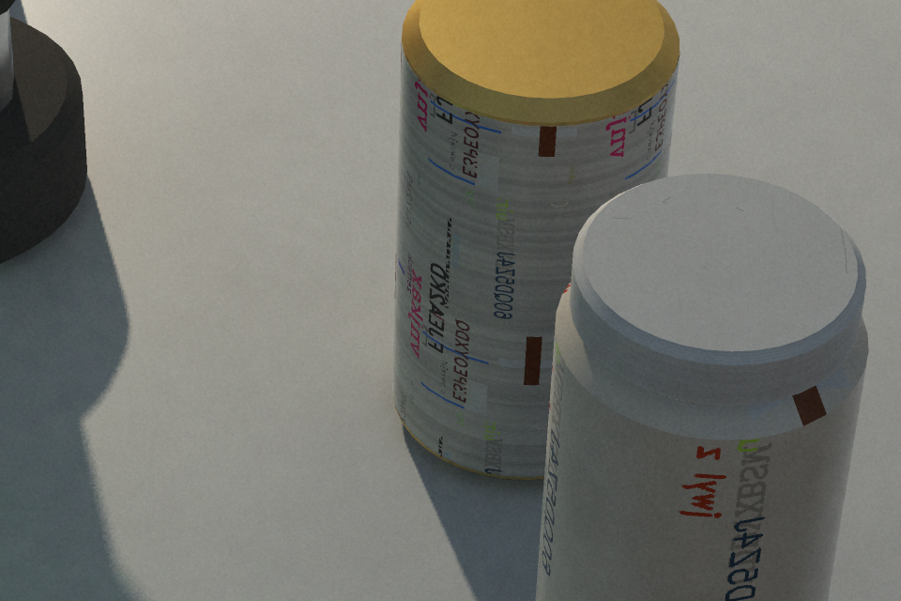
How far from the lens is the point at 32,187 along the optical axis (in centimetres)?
82.1

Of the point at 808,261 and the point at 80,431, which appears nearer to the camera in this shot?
the point at 808,261

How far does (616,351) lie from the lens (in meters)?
0.62

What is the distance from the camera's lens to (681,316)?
24.20 inches

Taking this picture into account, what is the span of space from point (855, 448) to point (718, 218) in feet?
0.55

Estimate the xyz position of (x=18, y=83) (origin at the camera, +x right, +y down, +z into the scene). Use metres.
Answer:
(-0.119, -0.060, 0.838)

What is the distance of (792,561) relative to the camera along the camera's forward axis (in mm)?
649

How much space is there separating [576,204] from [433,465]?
0.324ft

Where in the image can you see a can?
(511, 201)

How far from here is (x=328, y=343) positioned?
2.670 ft

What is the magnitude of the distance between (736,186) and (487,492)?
0.15 m

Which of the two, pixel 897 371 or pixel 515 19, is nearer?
pixel 515 19

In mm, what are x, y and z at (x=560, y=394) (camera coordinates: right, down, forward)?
(23, 20, 641)

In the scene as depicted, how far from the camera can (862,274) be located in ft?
2.06

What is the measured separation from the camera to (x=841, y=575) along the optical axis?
2.476 ft

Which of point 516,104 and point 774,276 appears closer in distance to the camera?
point 774,276

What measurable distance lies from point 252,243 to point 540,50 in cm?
15.9

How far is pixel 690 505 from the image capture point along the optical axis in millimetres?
630
